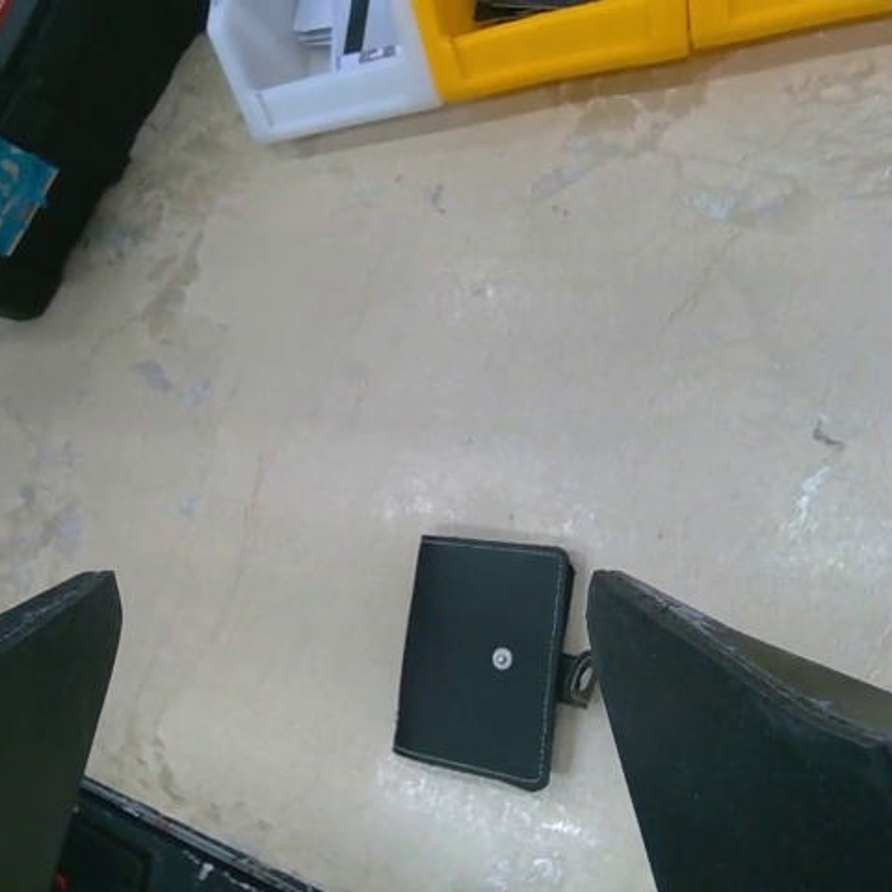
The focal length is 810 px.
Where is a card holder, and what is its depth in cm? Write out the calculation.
Position in the image: (489, 677)
Edges: (484, 775), (515, 545)
Apparent span = sqrt((515 - 484)**2 + (775 - 545)**2) = 232 px
Actual span ~ 10.4 cm
Depth = focal length * actual span / apparent span = 810 * 10.4 / 232 = 36.3 cm
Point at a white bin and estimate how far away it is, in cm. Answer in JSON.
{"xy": [301, 101], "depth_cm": 44.4}
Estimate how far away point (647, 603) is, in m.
0.12
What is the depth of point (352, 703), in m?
0.42
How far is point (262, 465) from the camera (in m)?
0.47
